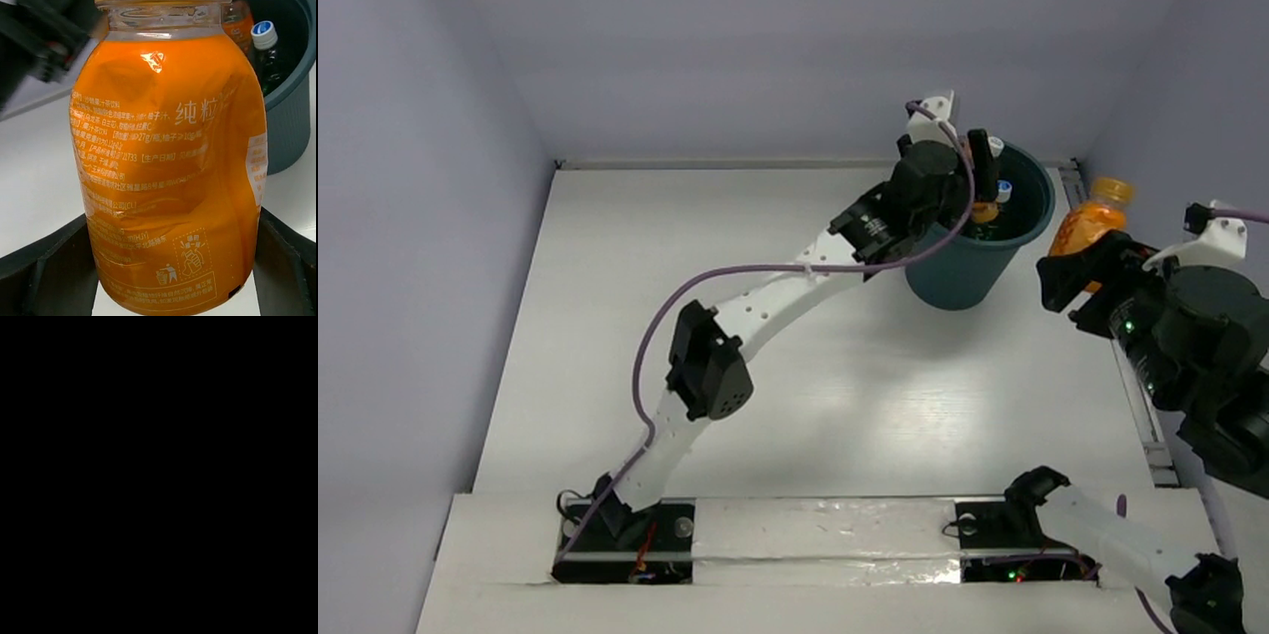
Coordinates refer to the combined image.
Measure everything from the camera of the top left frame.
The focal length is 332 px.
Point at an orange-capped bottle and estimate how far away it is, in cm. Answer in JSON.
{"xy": [171, 177], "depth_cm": 9.1}
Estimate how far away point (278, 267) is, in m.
0.098
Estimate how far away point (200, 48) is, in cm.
8.8
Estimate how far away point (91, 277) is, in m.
0.123
